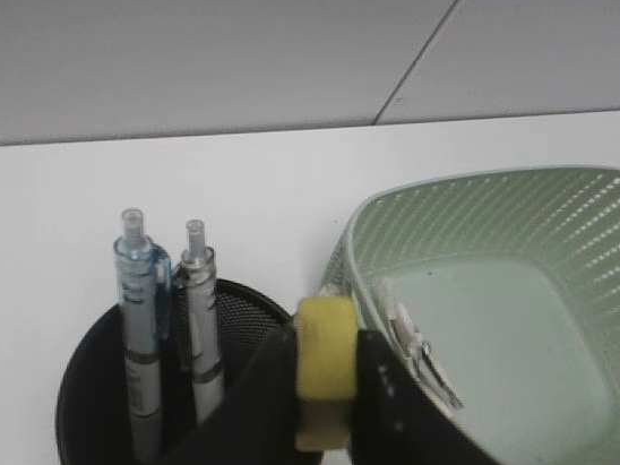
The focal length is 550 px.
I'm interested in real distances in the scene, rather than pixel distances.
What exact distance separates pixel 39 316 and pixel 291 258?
13.1 centimetres

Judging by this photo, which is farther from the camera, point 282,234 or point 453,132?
point 453,132

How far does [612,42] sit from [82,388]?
0.403 meters

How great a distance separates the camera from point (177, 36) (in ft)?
0.869

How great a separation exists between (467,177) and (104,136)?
7.86 inches

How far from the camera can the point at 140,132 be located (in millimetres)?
322

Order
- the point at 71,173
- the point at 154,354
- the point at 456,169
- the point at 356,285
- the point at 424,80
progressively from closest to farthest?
the point at 154,354
the point at 356,285
the point at 71,173
the point at 424,80
the point at 456,169

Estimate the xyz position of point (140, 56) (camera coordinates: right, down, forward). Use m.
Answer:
(-0.082, -0.085, 0.269)

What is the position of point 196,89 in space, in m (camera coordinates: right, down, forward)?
(-0.062, -0.078, 0.304)

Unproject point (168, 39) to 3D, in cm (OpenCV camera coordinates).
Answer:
(-6.8, -9.2, 26.5)

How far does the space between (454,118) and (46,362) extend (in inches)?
12.59

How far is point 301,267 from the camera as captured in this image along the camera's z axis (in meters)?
0.318

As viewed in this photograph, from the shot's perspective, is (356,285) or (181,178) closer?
(356,285)

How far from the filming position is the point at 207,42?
0.274 meters

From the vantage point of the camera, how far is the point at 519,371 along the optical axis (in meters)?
0.327

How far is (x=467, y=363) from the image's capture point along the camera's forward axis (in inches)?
12.56

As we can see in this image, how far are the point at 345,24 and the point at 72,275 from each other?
7.42 inches

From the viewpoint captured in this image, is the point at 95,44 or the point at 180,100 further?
the point at 180,100

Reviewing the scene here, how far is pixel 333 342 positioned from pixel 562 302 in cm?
29.7

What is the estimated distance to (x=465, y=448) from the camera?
7.6 cm

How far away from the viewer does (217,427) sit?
0.081 m

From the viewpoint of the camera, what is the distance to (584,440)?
1.035ft

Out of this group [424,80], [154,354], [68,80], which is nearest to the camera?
[154,354]
